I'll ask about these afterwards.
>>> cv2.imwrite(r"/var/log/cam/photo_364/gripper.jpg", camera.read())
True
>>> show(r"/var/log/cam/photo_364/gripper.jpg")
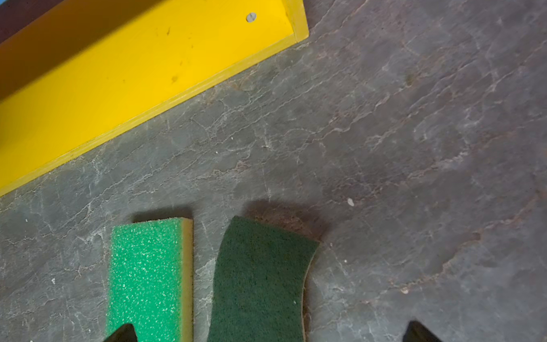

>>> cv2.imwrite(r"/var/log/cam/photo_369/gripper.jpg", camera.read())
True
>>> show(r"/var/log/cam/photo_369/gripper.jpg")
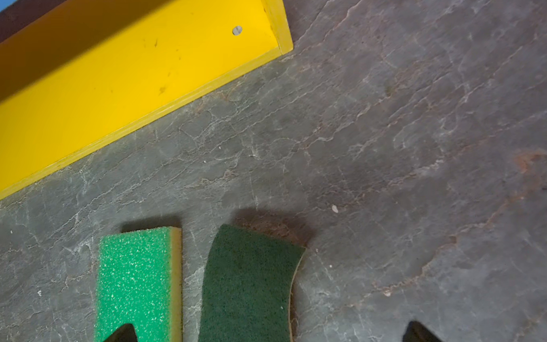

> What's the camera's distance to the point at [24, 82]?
By my estimate, the point at [24, 82] is 32.2 centimeters from the camera.
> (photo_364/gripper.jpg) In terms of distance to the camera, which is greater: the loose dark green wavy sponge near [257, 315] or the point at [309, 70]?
Depth comparison of the loose dark green wavy sponge near [257, 315] and the point at [309, 70]: the farther is the point at [309, 70].
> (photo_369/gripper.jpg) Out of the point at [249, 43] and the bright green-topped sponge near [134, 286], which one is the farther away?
Looking at the point at [249, 43] and the bright green-topped sponge near [134, 286], the one further back is the point at [249, 43].
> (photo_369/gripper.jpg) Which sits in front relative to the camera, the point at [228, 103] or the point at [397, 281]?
Out of the point at [228, 103] and the point at [397, 281], closest to the camera is the point at [397, 281].
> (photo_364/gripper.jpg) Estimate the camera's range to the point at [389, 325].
The point at [389, 325] is at a depth of 17.7 centimeters.
